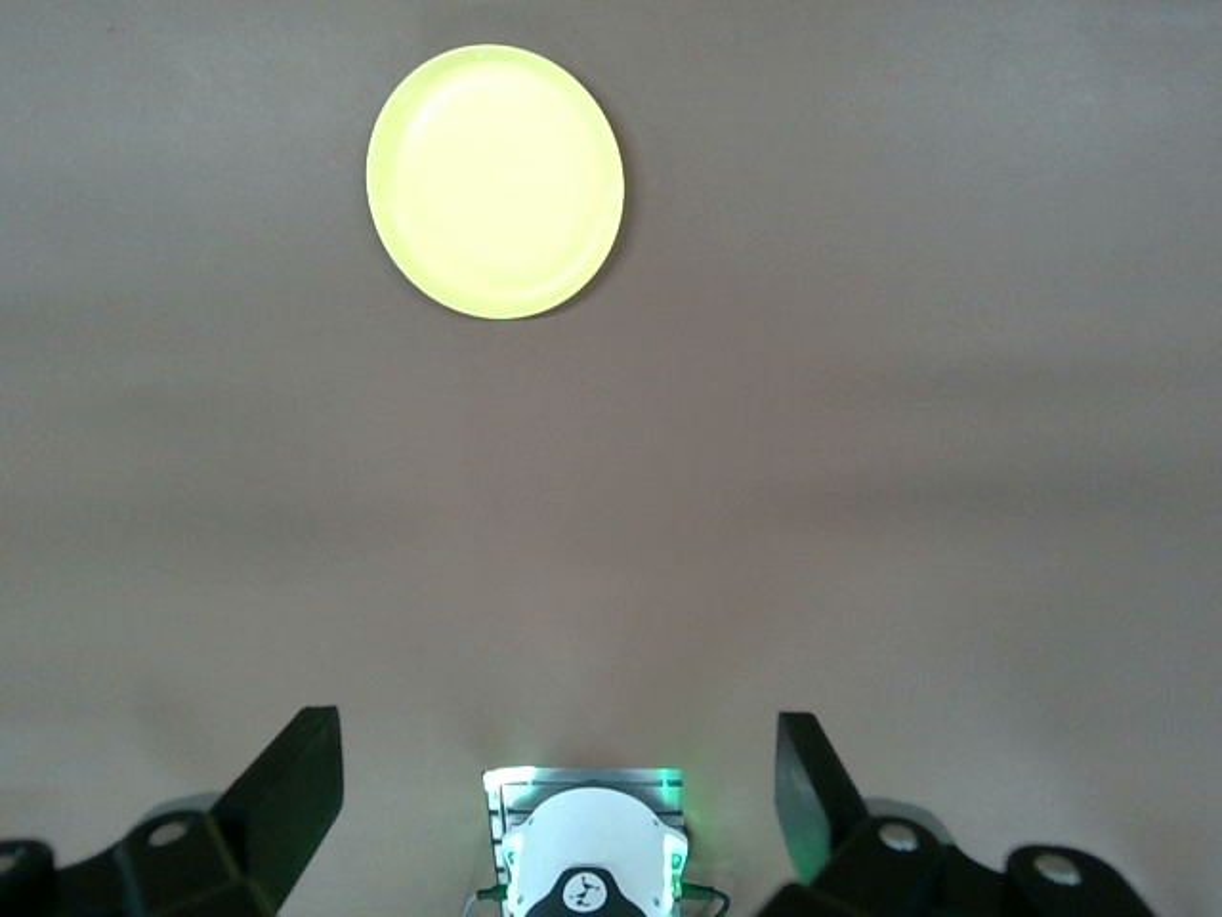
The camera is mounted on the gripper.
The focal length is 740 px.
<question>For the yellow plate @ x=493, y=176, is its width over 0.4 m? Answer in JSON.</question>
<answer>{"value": false}</answer>
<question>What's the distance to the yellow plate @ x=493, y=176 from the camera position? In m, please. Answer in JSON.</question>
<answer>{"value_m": 0.535}</answer>
